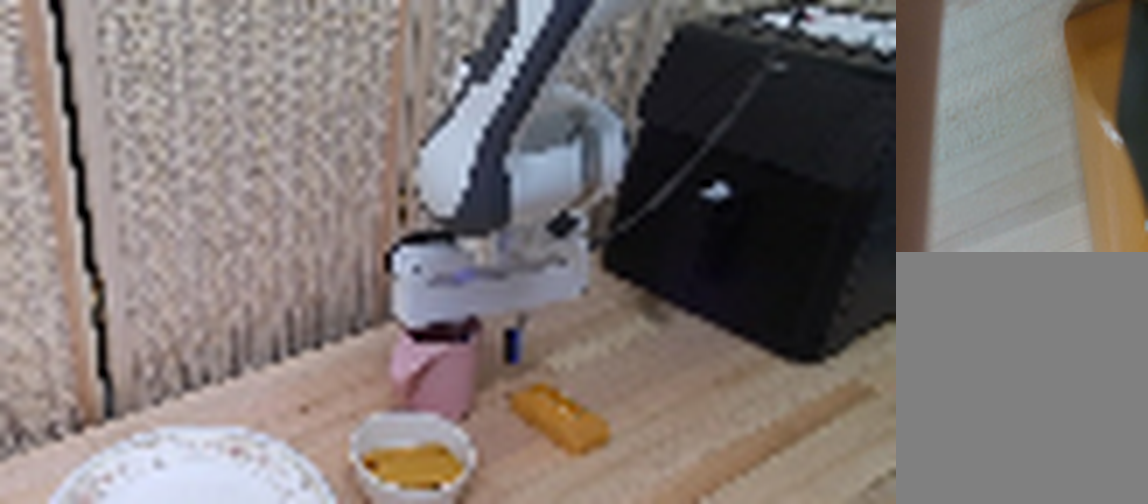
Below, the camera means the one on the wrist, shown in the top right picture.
Depth-wise, of the point at (x=1118, y=163) and the point at (x=1071, y=247), the nearer is the point at (x=1118, y=163).
The distance from the camera to the point at (x=1121, y=154) comes out to 10.4 centimeters.
From the viewpoint of this photo, the point at (x=968, y=76) is 11.8 centimeters away.
In this image, the depth of the point at (x=1102, y=69) is roughly 10.0 centimeters.
Of the two, the point at (x=1018, y=7) and the point at (x=1028, y=144), the one nearest the camera is the point at (x=1018, y=7).
